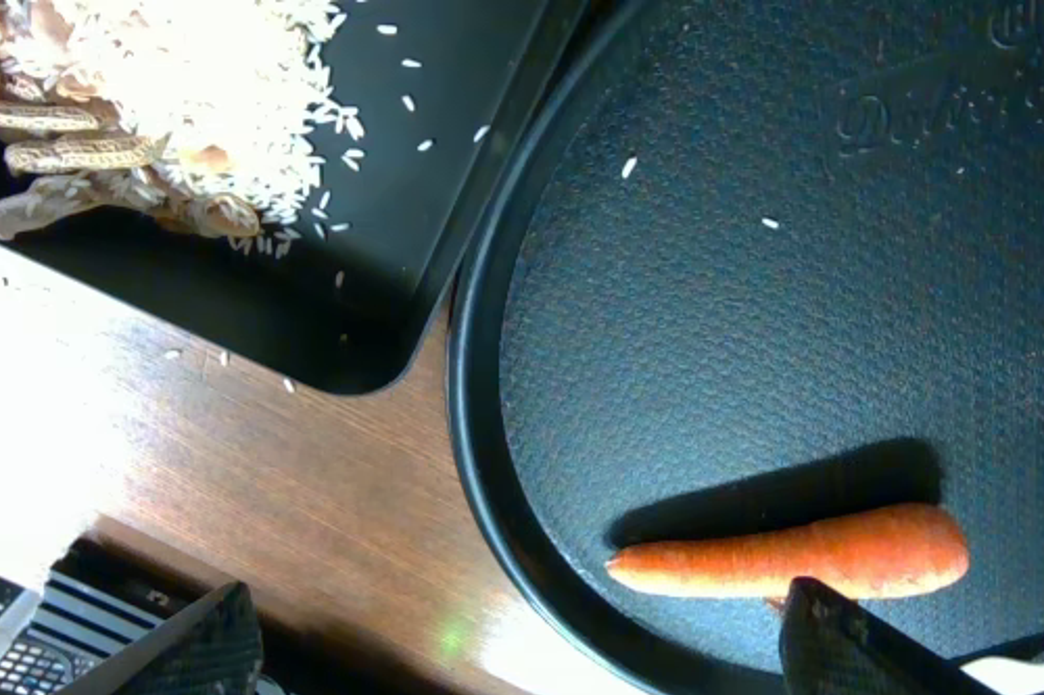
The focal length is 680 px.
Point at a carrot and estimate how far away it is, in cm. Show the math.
Pixel: (888, 552)
Opposite edges: (636, 588), (963, 542)
Span in pixels = sqrt((963 - 636)^2 + (588 - 542)^2) = 330 px
Physical span ≈ 11.9 cm
Distance = focal length * physical span / span in pixels = 680 * 11.9 / 330 = 24.5 cm
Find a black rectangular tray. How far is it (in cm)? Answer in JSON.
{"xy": [337, 334], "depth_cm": 23.0}
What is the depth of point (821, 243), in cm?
21.1
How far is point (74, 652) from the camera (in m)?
0.34
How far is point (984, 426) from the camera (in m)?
0.24
